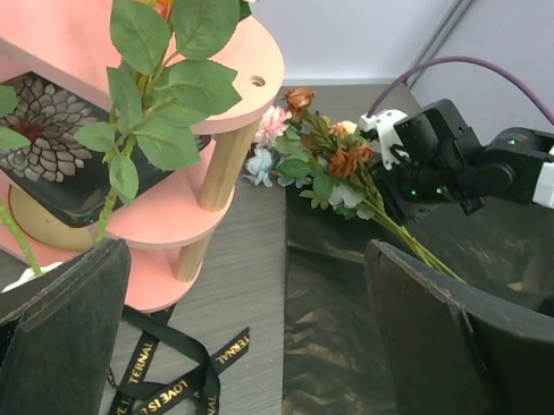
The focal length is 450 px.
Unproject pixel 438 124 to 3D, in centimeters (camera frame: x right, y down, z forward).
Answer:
(18.2, -9.4, 50.6)

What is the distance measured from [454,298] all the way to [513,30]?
99.1 centimetres

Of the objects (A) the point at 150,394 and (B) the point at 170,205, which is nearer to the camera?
(B) the point at 170,205

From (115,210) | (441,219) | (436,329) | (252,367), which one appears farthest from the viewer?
(441,219)

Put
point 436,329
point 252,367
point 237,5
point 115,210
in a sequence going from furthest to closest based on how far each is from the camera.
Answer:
point 252,367
point 115,210
point 237,5
point 436,329

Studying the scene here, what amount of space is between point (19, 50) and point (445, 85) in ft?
3.21

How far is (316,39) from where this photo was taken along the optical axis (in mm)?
920

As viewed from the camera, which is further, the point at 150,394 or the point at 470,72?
the point at 470,72

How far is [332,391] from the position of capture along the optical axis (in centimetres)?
59.7

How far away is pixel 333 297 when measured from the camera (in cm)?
68.0

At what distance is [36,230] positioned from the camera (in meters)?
0.52

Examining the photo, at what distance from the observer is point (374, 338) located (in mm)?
662

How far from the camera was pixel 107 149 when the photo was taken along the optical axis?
0.27 meters

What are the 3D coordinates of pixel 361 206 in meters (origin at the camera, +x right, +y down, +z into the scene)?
(0.144, -0.001, 0.772)

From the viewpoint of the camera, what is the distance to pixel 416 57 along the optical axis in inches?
43.01

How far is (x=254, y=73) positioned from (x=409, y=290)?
281mm

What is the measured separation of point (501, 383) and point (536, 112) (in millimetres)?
972

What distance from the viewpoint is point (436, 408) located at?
9.5 cm

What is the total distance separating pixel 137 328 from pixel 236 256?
177mm

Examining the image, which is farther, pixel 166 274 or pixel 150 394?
pixel 166 274

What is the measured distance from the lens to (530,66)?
2.896 feet

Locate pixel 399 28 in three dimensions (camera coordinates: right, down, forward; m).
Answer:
(0.271, -0.398, 0.987)

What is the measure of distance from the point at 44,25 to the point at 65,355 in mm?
295
